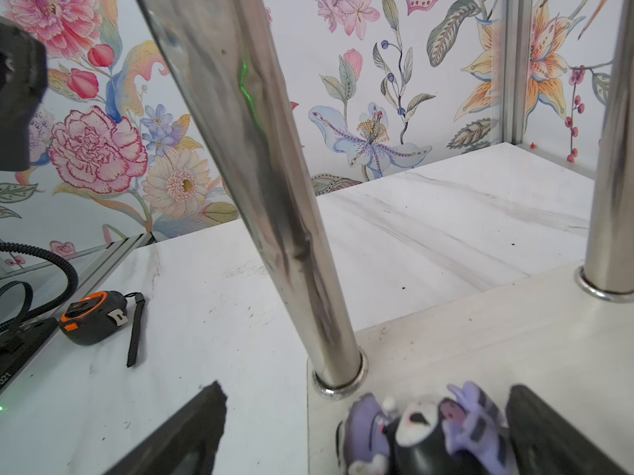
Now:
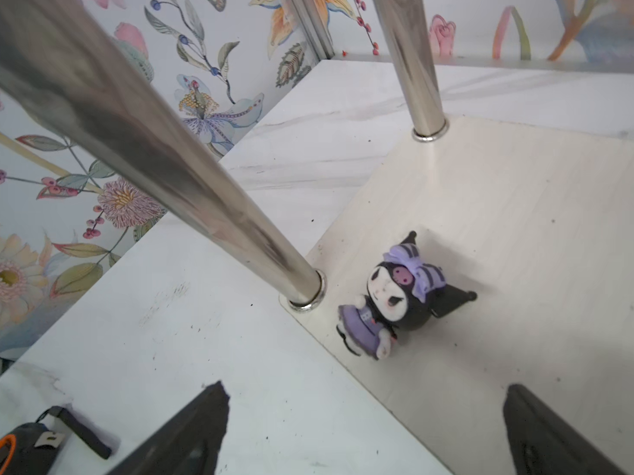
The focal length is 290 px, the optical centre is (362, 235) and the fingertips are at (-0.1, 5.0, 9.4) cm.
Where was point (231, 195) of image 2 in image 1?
[310, 227]
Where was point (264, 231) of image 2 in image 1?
[324, 281]
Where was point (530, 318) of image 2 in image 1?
out of view
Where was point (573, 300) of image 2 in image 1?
out of view
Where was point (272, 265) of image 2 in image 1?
[313, 322]
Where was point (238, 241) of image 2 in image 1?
[292, 275]
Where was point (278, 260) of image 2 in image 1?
[324, 320]
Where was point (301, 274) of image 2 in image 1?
[341, 350]
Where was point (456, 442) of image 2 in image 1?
out of view
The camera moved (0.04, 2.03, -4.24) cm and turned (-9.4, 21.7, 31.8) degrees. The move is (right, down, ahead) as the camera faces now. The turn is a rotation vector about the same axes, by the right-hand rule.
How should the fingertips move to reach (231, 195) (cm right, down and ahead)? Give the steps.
Match in image 1: (310, 227)
Lens distortion: small
Without the rotation = (310, 227) rotated by (9.4, -21.7, -31.8) degrees = (177, 243)
Shift in x = 177 − 231 = -54 px
Pixels from centre = 177 − 362 = -185 px
Depth = (focal length × move right − pixels from centre × move ahead) / shift = (290 × 0.04 − (-185) × (-4.24)) / (-54) = (11.6 − 784.4) / (-54) = -772.8 / (-54) = 14.3 cm
Right of the camera ≈ -6.5 cm
Down from the camera ≈ -1.8 cm
Offset = (right, down, depth) − fingertips = (-6.5, -1.8, 14.3) − (-0.1, 5.0, 9.4) = (-6.4, -6.8, 4.9) cm
If I closed now, would that point be between the fingertips? no
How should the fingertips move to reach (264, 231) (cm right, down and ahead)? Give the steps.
Match in image 1: (324, 281)
Lens distortion: small
Without the rotation = (324, 281) rotated by (9.4, -21.7, -31.8) degrees = (230, 284)
Shift in y = 284 − 231 = 53 px
Pixels from centre = 284 − 235 = 49 px
Depth = (focal length × move down − pixels from centre × move ahead) / shift = (290 × 2.03 − 49 × (-4.24)) / 53 = (588.7 − (-207.76)) / 53 = 796.46 / 53 = 15.0 cm
Right of the camera = (x − centre x) × depth / focal length = (264 − 362) × 15.0 / 290 = -5.1 cm
Down from the camera = (y − centre y) × depth / focal length = (231 − 235) × 15.0 / 290 = -0.2 cm
Offset = (right, down, depth) − fingertips = (-5.1, -0.2, 15.0) − (-0.1, 5.0, 9.4) = (-5.0, -5.2, 5.6) cm
If I closed now, would that point be between the fingertips? no
